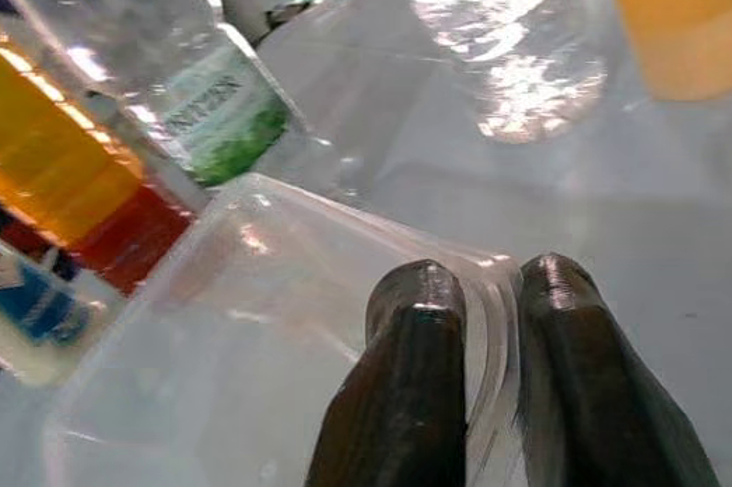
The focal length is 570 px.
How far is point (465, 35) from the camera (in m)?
0.225
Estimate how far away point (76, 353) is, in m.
0.324
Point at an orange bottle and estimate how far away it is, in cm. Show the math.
Pixel: (60, 172)
Endpoints: (14, 212), (94, 124)
Size in pixels = √((94 − 14)² + (212 − 124)²) = 119 px
Physical size ≈ 5.8 cm
Depth = focal length × physical size ÷ size in pixels = 570 × 5.8 ÷ 119 = 27.8 cm
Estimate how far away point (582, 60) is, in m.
0.227
